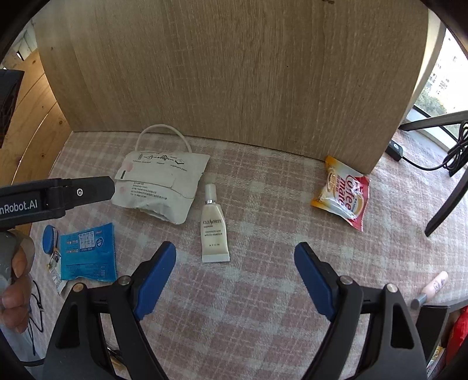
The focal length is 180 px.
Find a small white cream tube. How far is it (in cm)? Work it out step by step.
Position in the image: (215, 225)
Endpoints: (211, 183), (216, 262)
Size in the image = √((216 − 211)² + (262 − 183)²) = 79 px
Actual size ≈ 7.0 cm
Distance from the camera = focal length × actual size / size in the image = 180 × 7.0 / 79 = 15.9 cm
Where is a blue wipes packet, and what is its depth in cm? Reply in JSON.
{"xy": [88, 254], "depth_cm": 15.3}
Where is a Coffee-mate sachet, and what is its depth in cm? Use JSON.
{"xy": [344, 196], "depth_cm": 14.6}
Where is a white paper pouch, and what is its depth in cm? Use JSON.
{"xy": [164, 187], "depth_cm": 16.9}
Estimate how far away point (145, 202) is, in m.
0.163
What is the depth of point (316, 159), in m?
0.165
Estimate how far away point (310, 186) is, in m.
0.155
